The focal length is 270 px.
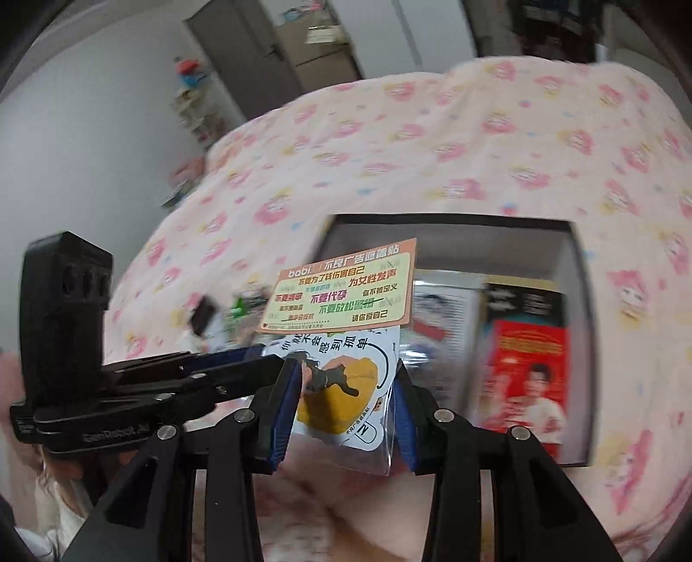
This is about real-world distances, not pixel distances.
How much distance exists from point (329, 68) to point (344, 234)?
73.35 inches

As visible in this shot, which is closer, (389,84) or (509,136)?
(509,136)

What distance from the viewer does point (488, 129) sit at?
46.5 centimetres

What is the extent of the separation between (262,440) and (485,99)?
0.779m

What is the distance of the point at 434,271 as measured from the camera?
317mm

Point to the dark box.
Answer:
[579, 267]

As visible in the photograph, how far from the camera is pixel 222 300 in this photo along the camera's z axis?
464mm

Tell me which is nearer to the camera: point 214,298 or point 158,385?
point 158,385

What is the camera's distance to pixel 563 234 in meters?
0.212

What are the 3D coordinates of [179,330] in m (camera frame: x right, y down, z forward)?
(-0.331, 0.072, 0.463)

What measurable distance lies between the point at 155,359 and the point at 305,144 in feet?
2.448

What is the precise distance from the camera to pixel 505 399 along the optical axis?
0.199 meters

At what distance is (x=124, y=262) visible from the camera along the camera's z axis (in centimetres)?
154.5

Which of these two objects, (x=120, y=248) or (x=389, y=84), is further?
(x=120, y=248)

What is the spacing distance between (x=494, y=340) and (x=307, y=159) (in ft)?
1.981

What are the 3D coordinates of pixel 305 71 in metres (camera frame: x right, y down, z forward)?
(-0.280, -1.651, 1.444)

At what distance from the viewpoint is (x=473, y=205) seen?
0.380 m

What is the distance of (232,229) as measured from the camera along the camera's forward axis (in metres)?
0.565
